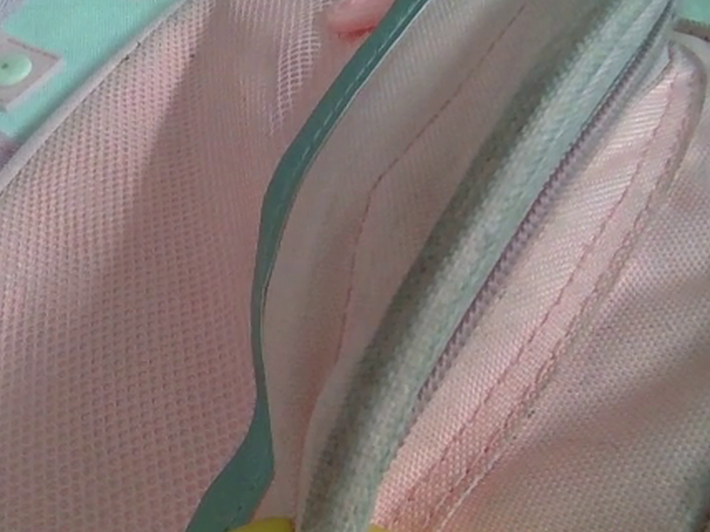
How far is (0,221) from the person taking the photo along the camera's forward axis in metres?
0.17

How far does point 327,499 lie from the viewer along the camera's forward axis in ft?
0.23

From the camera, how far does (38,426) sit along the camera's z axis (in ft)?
0.48

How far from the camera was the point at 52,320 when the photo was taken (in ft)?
0.52

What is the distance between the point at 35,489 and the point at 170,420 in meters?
0.03

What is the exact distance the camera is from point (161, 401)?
0.15 meters

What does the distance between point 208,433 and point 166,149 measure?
83mm

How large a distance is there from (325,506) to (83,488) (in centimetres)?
9.5

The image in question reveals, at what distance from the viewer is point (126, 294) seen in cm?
16.3

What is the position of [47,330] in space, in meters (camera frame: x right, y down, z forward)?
(-0.077, 0.016, 0.157)

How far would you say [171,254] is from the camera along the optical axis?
168 mm

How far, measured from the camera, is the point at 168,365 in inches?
6.04

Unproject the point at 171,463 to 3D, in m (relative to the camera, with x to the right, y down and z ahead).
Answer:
(-0.041, 0.044, 0.142)

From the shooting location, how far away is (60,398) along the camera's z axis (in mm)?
149

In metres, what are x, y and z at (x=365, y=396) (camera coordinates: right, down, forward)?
(0.001, 0.015, 0.072)
